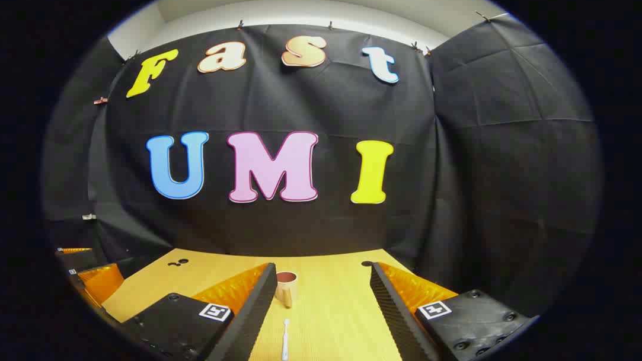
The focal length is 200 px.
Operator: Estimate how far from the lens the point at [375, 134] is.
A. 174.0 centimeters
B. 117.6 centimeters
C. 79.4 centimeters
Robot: C
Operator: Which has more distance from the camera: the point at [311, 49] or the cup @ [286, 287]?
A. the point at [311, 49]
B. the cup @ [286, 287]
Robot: A
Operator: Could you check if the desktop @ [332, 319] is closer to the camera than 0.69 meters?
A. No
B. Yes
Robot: B
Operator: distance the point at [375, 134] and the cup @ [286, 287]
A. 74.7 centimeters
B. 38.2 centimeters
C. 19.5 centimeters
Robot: A
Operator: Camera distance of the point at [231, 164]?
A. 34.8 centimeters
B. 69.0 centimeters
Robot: B
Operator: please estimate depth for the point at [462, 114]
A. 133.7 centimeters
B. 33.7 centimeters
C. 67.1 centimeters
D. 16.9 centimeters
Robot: C
